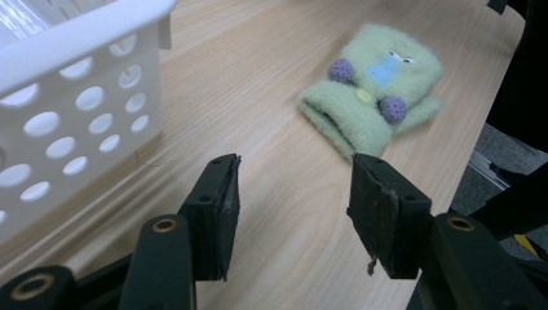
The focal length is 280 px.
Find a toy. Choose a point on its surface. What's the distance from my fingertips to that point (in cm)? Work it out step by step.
Where the fingertips would meet: at (297, 173), depth ≈ 11.4 cm
Toy: at (362, 106), depth ≈ 16.8 cm
Ahead = object depth − fingertip depth = 16.8 − 11.4 = 5.4 cm
Right of the fingertips ≈ 4.3 cm
Down from the fingertips ≈ -3.7 cm
Straight-line distance = √(ahead² + right² + down²) = √(5.4² + 4.3² + (-3.7)²) = 7.8 cm
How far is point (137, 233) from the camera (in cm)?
12.3
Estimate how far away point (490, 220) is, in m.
0.41
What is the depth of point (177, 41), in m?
0.18
